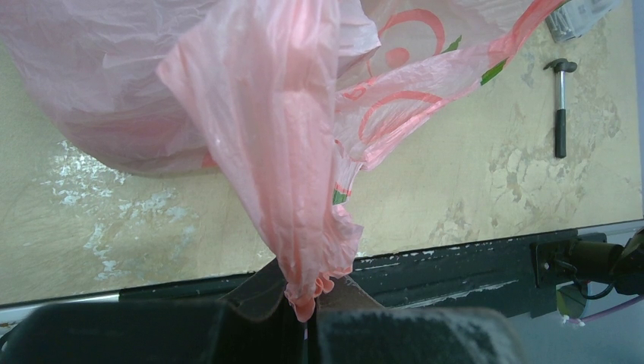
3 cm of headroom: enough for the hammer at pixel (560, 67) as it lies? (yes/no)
yes
